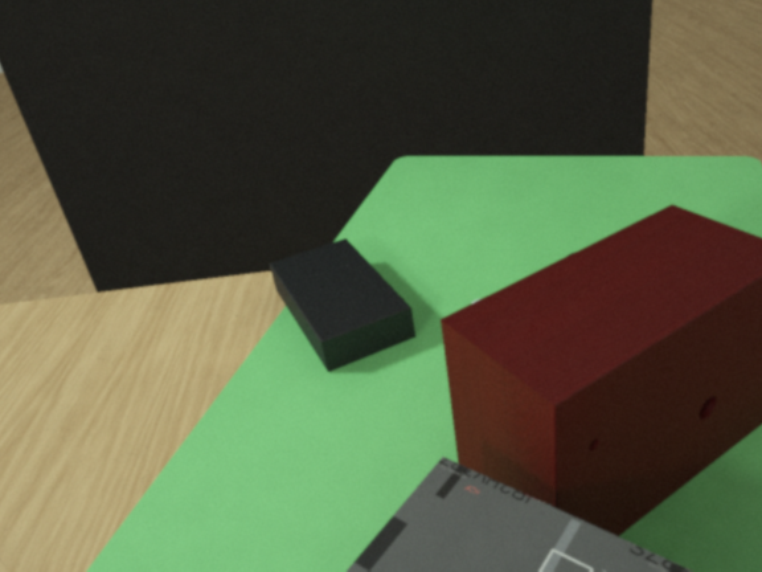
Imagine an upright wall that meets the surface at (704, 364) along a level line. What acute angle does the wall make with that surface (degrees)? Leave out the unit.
0
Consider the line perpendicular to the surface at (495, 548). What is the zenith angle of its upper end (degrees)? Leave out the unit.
0
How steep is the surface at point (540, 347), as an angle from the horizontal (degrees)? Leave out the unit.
0
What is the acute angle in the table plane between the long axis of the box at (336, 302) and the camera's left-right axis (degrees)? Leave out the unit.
66
